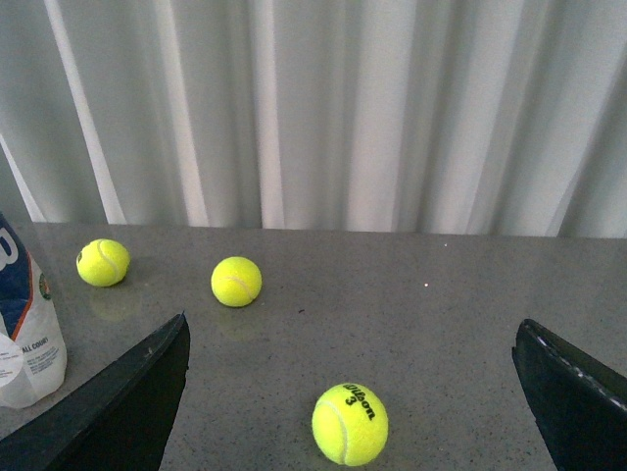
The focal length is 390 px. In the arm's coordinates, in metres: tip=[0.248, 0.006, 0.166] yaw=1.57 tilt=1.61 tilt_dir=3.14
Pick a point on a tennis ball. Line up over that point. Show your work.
Tennis ball: pixel (349, 421)
Spot straight below the gripper: below the image
Error right in the image ~ 0.017 m
Error up in the image ~ 0.133 m
Image right, in the arm's axes = (cos(yaw), sin(yaw)) = (cos(1.57), sin(1.57)) = (0.001, 1.000)
Image up, in the arm's axes = (-sin(yaw), cos(yaw)) = (-1.000, 0.001)
Move = error right * image right + error up * image up = 0.017 * (0.001, 1.000) + 0.133 * (-1.000, 0.001) = (-0.133, 0.017) m
Target = tip + move = (0.248, 0.006) + (-0.133, 0.017) = (0.115, 0.023) m
Length of the move = sqrt((-0.133)**2 + 0.017**2) = 0.134 m
Lined up to begin with (within 0.02 m)? 0.134 >= 0.02, so no
